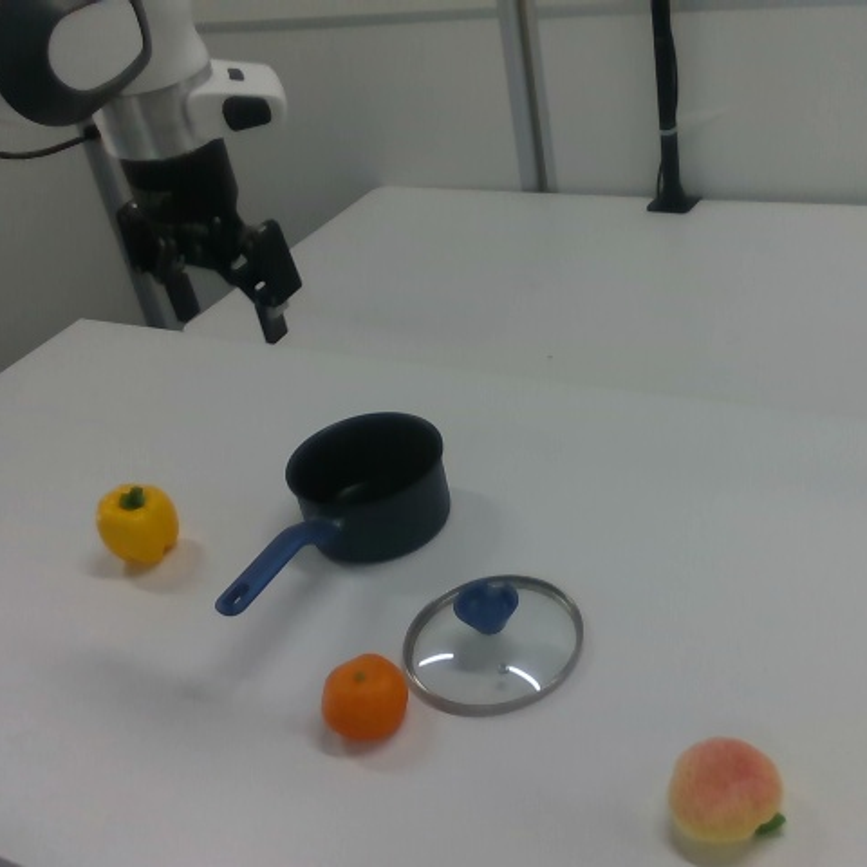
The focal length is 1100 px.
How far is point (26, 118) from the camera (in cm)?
64.8
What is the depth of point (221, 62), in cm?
78.9
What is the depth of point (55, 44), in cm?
62.9
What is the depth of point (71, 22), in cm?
63.3
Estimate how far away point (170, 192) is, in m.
0.78
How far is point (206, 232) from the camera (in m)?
0.82
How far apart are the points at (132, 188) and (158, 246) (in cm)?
10.1
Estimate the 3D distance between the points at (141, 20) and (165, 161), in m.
0.12
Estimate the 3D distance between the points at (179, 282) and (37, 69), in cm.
27.9
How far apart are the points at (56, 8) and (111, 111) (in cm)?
11.1
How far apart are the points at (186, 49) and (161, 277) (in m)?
0.21
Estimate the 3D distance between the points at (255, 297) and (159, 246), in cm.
11.3
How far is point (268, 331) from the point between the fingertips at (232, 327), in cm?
5.3
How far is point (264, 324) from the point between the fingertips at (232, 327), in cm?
5.4
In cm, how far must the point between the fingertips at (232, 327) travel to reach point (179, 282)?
5.6
